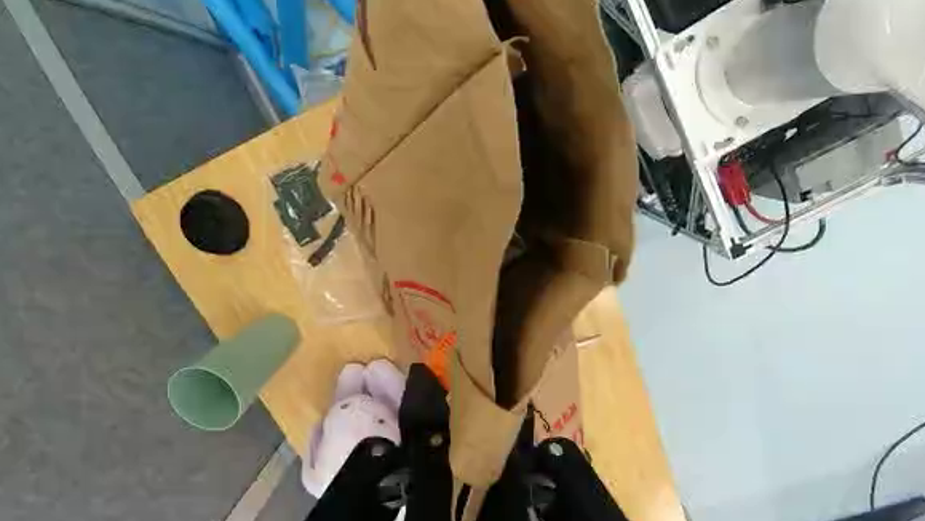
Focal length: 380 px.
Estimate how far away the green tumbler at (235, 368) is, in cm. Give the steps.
Physical size ≈ 7.9 cm
Edges: (220, 344), (255, 398)
Size in pixels = sqrt((255 - 220)^2 + (398 - 344)^2) = 64 px
Distance from the camera = focal length * physical size / size in pixels = 380 * 7.9 / 64 = 46.9 cm
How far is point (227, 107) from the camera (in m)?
0.907
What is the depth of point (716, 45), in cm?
53.1
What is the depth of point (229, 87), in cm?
93.7
